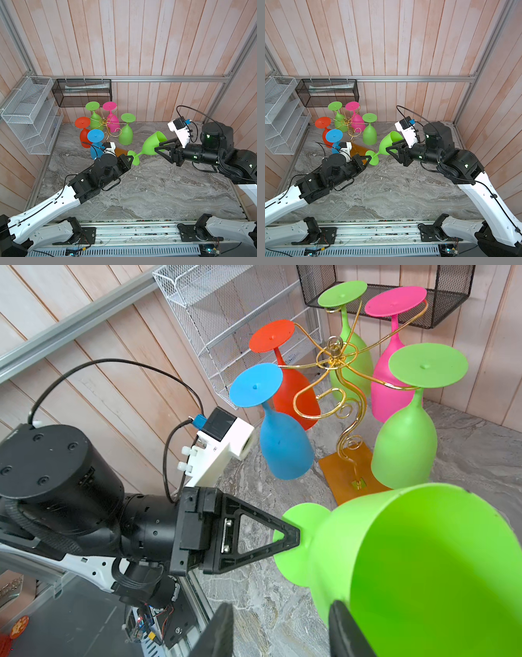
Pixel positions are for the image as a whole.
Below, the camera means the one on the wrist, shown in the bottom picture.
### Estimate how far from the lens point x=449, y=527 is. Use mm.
121 mm.

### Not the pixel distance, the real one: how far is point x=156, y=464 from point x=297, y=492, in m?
0.437 m.

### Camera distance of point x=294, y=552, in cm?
24.4 cm.

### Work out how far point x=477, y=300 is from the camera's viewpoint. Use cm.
47.8 cm.

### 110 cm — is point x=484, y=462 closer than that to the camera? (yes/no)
Yes.

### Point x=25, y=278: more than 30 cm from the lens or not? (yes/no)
Yes.

